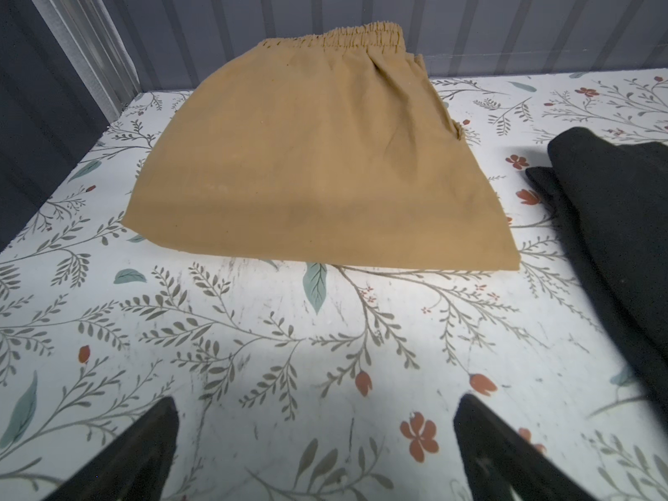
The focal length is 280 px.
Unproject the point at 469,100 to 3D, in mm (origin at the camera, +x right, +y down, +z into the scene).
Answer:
(137, -143, 297)

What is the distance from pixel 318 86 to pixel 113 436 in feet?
0.851

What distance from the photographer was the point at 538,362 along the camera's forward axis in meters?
0.147

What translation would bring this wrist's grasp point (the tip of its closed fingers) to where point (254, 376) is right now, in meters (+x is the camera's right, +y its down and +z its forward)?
(-0.034, 0.010, 0.049)

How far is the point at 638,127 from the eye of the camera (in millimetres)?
263

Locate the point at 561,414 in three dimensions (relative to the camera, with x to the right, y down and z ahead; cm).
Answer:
(10.3, 6.9, 13.4)

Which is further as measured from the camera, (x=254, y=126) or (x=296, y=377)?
(x=254, y=126)

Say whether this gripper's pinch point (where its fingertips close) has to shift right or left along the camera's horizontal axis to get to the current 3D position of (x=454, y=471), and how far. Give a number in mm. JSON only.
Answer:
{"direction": "right", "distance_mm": 57}

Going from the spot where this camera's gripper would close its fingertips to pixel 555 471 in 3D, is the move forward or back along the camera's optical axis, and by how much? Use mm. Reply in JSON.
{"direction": "back", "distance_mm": 27}

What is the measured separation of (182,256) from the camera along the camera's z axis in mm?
189

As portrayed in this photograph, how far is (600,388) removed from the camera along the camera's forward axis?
5.54 inches

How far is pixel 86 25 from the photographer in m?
0.294

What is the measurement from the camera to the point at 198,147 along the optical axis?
0.205m

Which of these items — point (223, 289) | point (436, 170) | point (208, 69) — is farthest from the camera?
point (208, 69)

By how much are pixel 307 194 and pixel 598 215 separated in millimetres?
170

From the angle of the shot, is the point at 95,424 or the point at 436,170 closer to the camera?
the point at 95,424

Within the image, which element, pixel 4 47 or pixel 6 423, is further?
pixel 4 47

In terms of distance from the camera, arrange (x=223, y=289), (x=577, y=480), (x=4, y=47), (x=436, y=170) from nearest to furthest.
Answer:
(x=577, y=480), (x=223, y=289), (x=436, y=170), (x=4, y=47)

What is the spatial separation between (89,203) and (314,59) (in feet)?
0.766

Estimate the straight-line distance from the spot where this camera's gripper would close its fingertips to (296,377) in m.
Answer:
0.051

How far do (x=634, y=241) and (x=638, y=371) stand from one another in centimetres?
6.3

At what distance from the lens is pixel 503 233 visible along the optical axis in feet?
0.572

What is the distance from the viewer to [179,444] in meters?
0.125

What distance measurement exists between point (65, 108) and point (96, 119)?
0.044m

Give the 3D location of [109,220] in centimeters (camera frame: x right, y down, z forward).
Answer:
(-17.7, -2.2, 20.9)

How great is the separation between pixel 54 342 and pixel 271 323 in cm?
12.7

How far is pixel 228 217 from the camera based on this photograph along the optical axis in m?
0.175
